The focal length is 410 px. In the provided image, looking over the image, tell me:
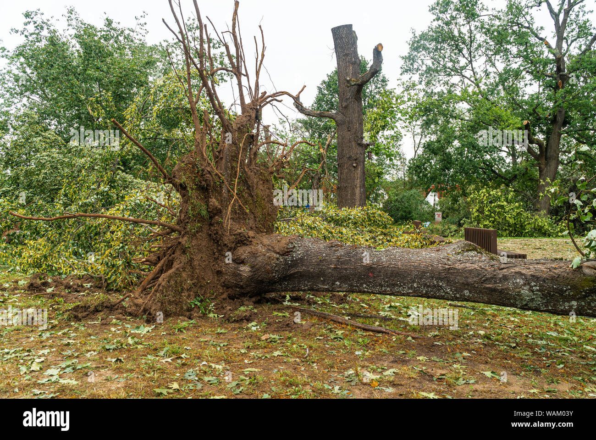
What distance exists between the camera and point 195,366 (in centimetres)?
362

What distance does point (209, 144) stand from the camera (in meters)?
6.09

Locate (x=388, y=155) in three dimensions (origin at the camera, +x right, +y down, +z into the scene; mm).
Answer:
(2879, -2051, 12969)

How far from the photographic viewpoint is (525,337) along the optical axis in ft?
16.1

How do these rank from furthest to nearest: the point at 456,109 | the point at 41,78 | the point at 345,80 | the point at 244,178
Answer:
the point at 456,109
the point at 41,78
the point at 345,80
the point at 244,178

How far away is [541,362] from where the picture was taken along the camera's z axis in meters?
4.03

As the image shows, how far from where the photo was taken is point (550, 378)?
3621 mm

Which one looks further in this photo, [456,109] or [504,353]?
[456,109]

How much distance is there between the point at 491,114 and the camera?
18.7 m

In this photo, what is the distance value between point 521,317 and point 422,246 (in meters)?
1.86

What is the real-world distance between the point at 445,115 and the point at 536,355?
1801cm

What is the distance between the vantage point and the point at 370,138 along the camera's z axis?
13.1 m

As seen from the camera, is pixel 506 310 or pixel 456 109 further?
pixel 456 109

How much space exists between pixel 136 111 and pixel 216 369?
7.50m

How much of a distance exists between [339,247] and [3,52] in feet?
69.3

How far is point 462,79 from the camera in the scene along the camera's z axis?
2269 centimetres

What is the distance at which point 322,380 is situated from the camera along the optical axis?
3.42 m

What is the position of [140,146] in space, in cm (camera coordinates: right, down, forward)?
(-197, -93, 509)

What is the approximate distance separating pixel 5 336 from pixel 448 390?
448 cm

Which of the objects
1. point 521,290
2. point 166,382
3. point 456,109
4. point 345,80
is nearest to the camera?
point 166,382

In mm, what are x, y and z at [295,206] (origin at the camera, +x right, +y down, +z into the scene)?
(-52, -276, 8414)

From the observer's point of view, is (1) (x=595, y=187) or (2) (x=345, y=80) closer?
(1) (x=595, y=187)

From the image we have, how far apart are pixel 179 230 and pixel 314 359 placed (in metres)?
2.73
